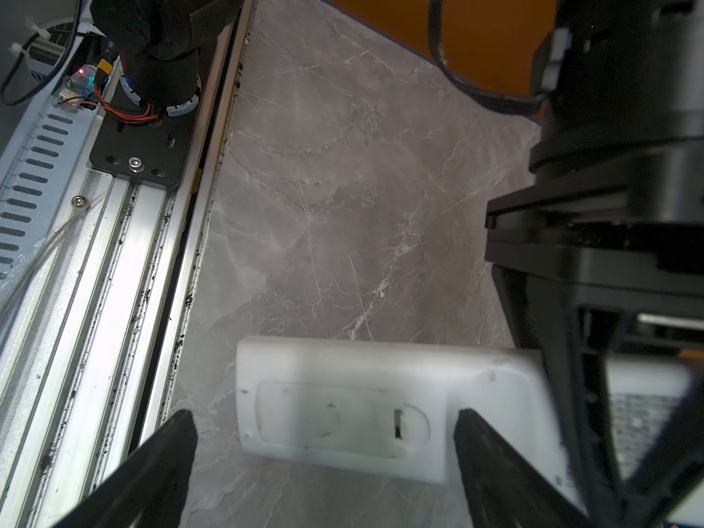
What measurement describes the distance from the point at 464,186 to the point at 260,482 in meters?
0.44

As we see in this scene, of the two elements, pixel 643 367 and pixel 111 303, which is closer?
pixel 643 367

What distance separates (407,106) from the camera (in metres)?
0.46

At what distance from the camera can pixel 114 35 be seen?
0.643ft

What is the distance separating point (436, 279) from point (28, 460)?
1.315ft

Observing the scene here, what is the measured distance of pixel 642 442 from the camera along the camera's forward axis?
3.96 inches

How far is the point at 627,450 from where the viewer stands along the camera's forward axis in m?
0.10

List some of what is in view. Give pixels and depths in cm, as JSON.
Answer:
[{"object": "battery cover panel", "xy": [338, 420], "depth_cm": 11.1}, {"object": "metal rail", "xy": [137, 274], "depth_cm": 23.9}]

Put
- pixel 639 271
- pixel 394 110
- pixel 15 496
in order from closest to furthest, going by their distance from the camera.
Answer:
pixel 639 271, pixel 15 496, pixel 394 110

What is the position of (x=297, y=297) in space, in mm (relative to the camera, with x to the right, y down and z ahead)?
(-57, 32, 300)

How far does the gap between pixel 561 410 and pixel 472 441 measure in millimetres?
36

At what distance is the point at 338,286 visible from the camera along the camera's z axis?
325 mm

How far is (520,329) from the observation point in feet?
0.41

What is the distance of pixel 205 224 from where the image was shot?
274 mm

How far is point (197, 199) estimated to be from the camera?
0.28 meters

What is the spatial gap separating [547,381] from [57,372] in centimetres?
29.6

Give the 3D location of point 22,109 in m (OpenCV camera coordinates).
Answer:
(-0.276, -0.121, 0.223)

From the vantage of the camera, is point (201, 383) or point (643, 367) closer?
point (643, 367)
